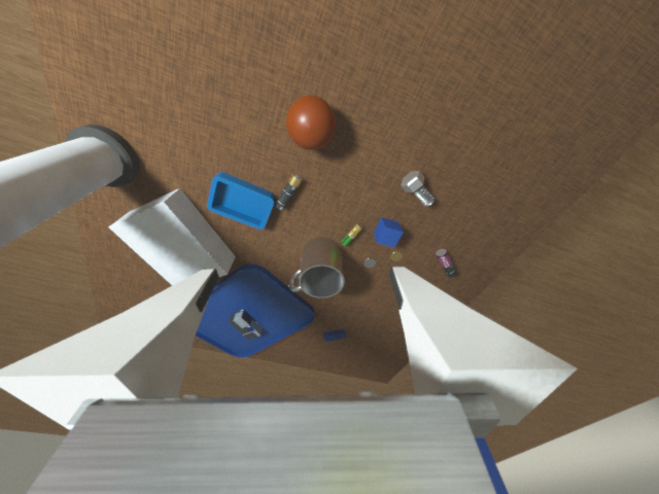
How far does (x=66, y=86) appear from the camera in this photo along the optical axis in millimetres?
341

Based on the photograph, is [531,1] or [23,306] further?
[23,306]

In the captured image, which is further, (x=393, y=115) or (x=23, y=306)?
(x=23, y=306)

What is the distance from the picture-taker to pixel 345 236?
490mm

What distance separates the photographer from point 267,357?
28.78 inches

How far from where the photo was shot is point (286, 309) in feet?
1.988

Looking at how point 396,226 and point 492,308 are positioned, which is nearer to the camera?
point 396,226

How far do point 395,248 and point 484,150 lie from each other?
22.1 centimetres

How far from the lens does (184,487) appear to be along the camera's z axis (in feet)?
0.118

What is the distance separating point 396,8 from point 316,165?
212 millimetres

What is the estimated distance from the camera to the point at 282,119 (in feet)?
1.210

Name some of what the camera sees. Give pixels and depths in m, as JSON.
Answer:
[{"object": "mug", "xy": [319, 276], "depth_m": 0.511}, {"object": "coin", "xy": [370, 262], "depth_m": 0.527}, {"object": "cube", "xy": [388, 232], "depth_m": 0.444}, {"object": "ball", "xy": [311, 122], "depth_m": 0.312}, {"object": "battery", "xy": [288, 191], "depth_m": 0.415}, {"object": "bolt", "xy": [416, 186], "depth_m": 0.400}]

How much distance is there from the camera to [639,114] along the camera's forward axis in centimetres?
37.3

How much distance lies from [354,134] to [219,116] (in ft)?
0.652

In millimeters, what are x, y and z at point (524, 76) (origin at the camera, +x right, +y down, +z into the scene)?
(266, -232, 343)

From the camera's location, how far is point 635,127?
383 mm

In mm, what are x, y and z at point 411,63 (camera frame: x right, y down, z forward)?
(108, -243, 332)

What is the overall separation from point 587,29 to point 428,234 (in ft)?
1.081
